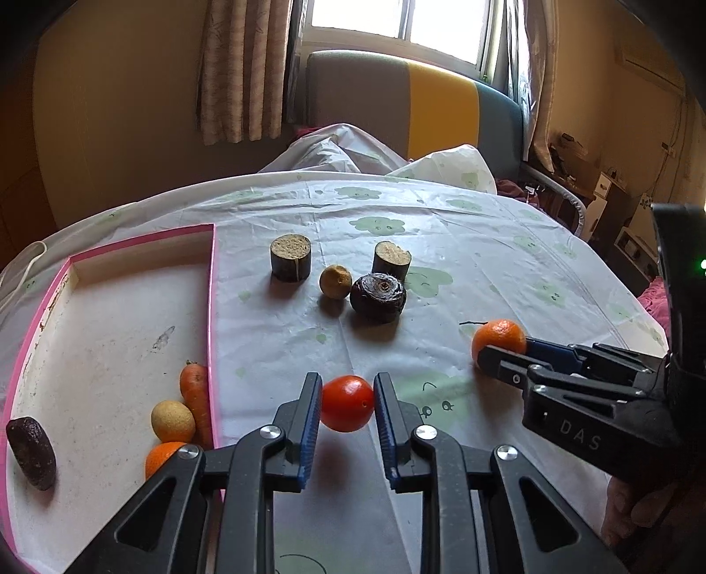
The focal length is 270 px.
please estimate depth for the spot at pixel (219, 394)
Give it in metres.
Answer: 0.146 m.
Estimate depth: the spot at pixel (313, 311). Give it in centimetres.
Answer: 20.4 cm.
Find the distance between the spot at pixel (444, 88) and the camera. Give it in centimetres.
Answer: 80.7 cm.
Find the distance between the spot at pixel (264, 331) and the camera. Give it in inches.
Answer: 7.3 in.
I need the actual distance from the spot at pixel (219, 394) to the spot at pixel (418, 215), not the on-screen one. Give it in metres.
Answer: 0.318 m.
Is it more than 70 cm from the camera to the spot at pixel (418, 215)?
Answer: No.
